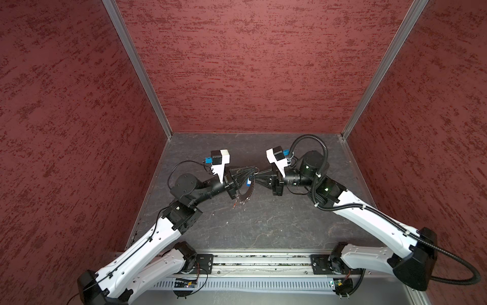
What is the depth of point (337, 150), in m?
1.165
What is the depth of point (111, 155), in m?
0.749
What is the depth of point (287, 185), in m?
0.568
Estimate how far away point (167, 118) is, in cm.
117.8
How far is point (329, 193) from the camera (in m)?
0.520
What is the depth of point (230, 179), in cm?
51.1
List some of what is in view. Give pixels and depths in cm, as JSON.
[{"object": "small keys bunch", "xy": [256, 197], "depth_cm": 95.2}, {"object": "white slotted cable duct", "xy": [178, 285], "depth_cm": 73.5}, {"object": "aluminium mounting rail", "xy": [238, 263], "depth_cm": 77.0}]
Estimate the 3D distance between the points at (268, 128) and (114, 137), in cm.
84.4
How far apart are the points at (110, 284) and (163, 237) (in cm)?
12.6
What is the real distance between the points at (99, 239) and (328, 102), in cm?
125.7
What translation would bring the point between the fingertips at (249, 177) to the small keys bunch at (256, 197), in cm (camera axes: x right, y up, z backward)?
3.5, -15.5, -36.6
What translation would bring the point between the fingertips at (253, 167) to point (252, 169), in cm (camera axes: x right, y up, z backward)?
-0.4, -0.4, 0.3
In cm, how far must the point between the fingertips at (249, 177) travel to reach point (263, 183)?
4.8
